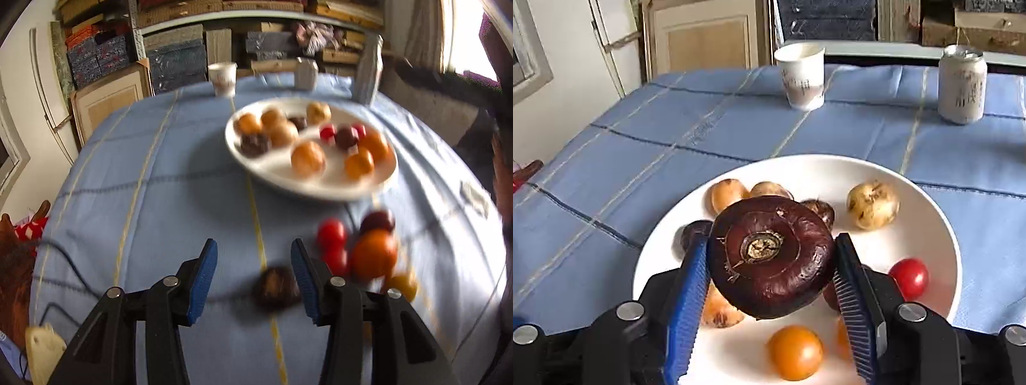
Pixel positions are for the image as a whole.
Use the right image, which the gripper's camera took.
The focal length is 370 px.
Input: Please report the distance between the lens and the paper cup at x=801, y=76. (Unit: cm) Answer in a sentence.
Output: Seen from the camera, the paper cup at x=801, y=76 lies at a depth of 50cm.
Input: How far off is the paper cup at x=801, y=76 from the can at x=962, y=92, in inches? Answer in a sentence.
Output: The distance separating the can at x=962, y=92 and the paper cup at x=801, y=76 is roughly 9in.
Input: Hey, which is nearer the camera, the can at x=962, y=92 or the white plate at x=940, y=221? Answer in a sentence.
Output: The can at x=962, y=92 and the white plate at x=940, y=221 differ in depth, and the closer of them is the white plate.
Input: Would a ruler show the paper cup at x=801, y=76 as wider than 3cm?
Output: Yes.
